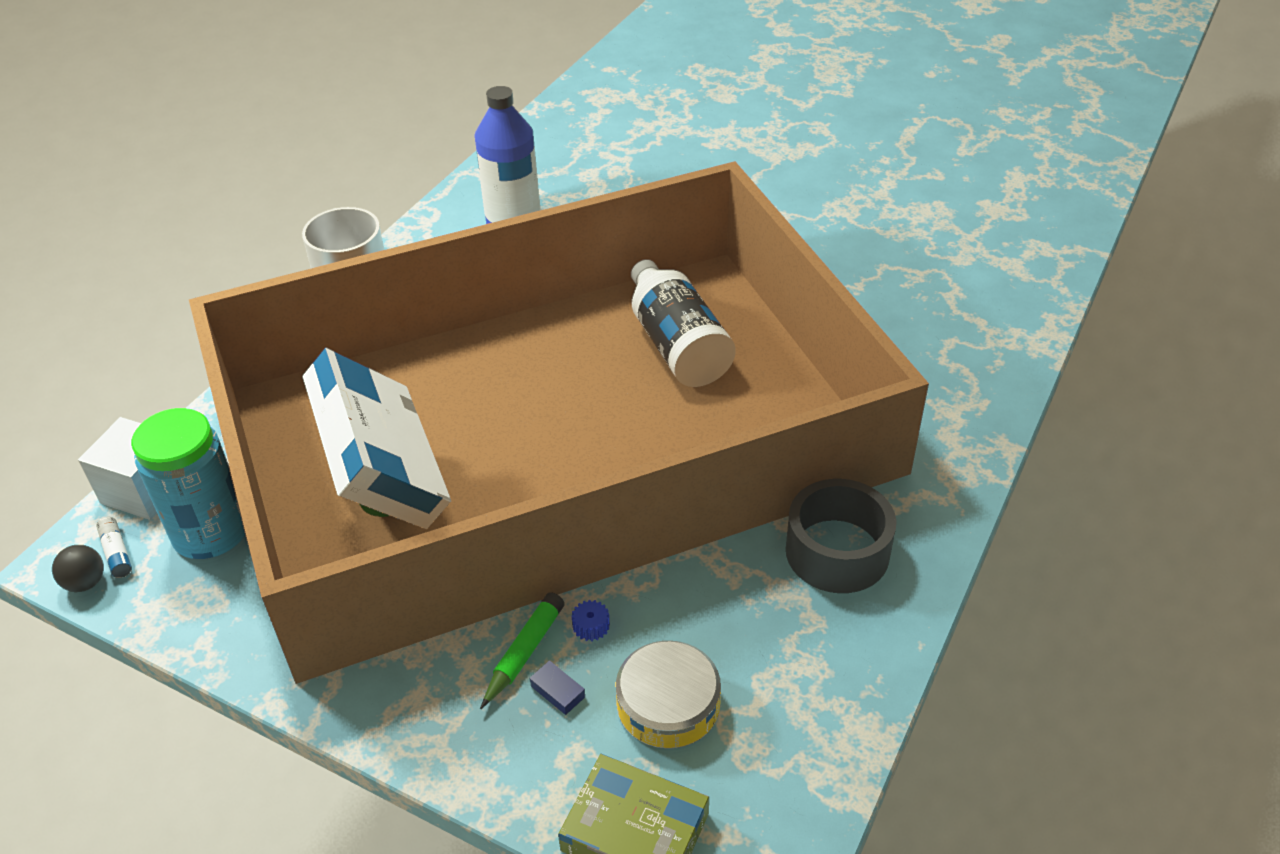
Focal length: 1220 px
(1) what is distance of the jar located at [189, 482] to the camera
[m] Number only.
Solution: 1.05
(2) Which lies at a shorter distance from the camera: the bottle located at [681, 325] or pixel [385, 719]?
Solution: pixel [385, 719]
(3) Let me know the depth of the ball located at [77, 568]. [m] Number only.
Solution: 1.08
